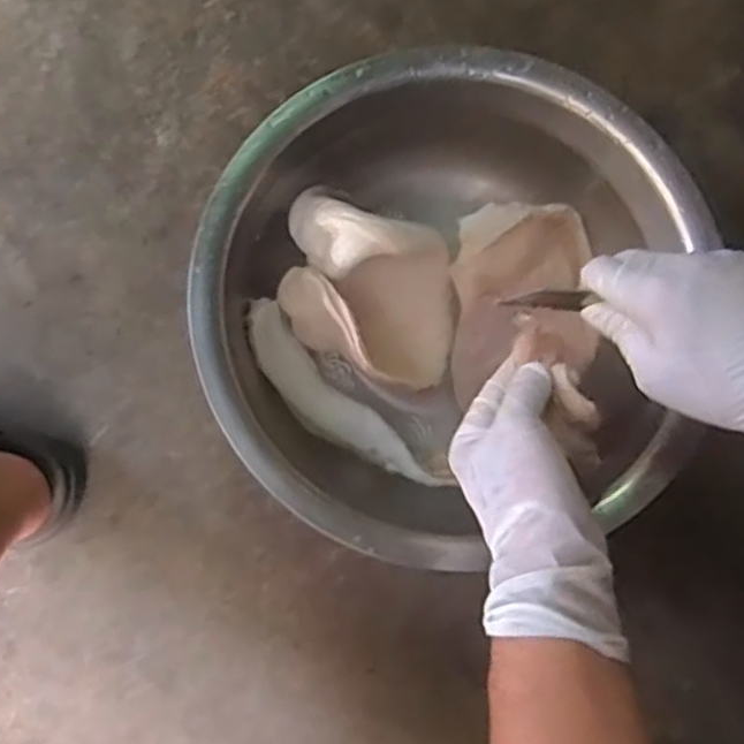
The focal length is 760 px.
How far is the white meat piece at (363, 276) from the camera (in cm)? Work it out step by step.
Edge pixels: (302, 192), (439, 384)
Real size: about 16.6 cm
Apparent size = sqrt((439 - 302)^2 + (384 - 192)^2) = 236 px
Distance = focal length * real size / apparent size = 760 * 16.6 / 236 = 53.5 cm
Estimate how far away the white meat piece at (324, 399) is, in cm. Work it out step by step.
Edge pixels: (252, 301), (452, 485)
Real size: about 19.1 cm
Apparent size = sqrt((452 - 252)^2 + (485 - 301)^2) = 272 px
Distance = focal length * real size / apparent size = 760 * 19.1 / 272 = 53.4 cm
